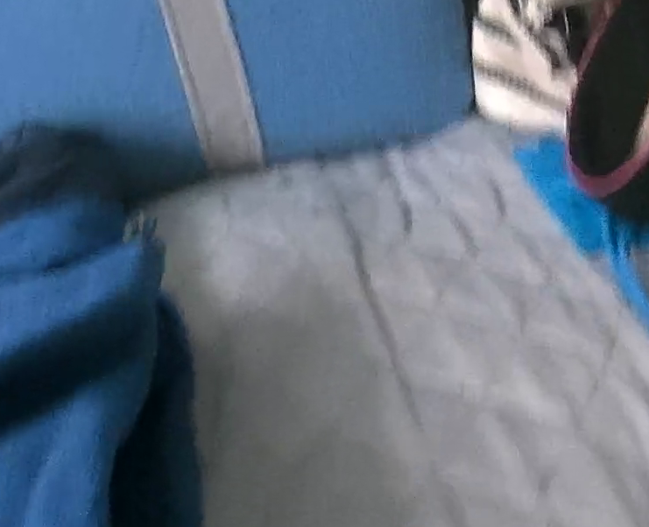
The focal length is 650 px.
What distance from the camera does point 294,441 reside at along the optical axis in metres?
0.254

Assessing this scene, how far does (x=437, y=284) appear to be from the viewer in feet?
1.090

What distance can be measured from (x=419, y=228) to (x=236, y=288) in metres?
0.114

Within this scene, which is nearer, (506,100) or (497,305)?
(497,305)

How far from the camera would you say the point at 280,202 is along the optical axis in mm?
401

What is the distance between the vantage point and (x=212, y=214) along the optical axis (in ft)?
1.308

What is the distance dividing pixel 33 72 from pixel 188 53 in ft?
0.350

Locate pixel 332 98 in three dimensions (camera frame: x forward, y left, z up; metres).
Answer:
(0.444, -0.009, 0.115)

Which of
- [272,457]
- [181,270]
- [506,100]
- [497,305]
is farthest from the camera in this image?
[506,100]

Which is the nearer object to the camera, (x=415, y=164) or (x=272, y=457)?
(x=272, y=457)

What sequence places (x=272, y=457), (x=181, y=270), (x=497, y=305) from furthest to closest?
(x=181, y=270), (x=497, y=305), (x=272, y=457)

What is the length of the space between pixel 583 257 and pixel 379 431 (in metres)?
0.164

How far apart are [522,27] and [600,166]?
123mm

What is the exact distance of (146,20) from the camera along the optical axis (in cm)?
40.6

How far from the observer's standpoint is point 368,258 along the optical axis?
0.357 m

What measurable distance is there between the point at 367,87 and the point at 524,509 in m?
0.312

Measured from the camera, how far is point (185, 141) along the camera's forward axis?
17.25 inches

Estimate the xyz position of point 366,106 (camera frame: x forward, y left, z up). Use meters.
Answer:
(0.451, -0.032, 0.111)

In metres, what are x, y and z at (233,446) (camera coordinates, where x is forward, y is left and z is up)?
(0.255, 0.036, -0.074)

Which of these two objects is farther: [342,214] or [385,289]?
[342,214]

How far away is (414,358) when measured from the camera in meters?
0.289

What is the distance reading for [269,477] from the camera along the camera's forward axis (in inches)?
9.47

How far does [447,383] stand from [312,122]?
0.238 metres
